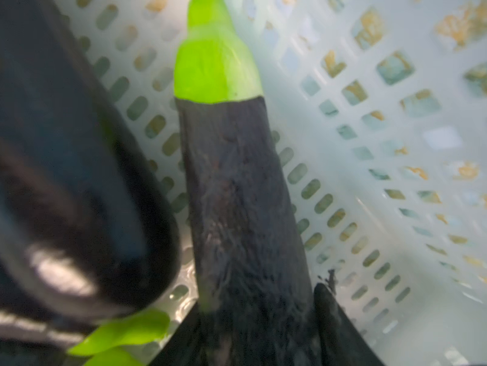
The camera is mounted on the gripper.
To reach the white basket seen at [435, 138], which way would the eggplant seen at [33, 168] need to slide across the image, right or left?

right

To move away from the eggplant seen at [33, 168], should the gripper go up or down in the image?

down

